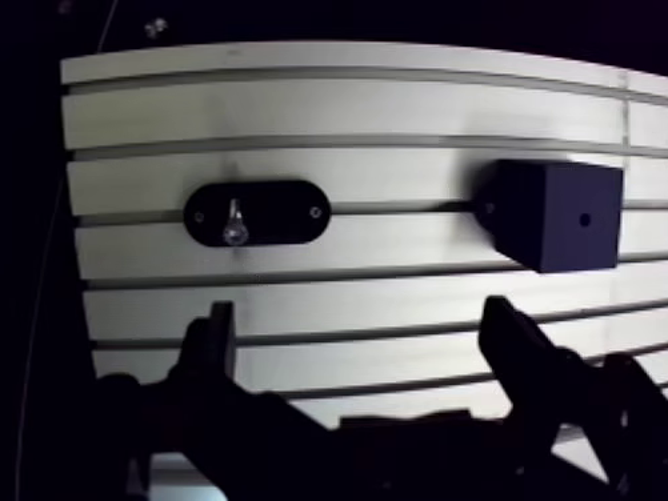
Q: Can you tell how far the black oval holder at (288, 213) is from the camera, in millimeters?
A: 359 mm.
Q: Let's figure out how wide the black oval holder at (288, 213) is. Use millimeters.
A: 46 mm.
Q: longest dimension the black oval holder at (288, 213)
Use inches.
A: 4.1 in.
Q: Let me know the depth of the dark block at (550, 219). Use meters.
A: 0.308 m.
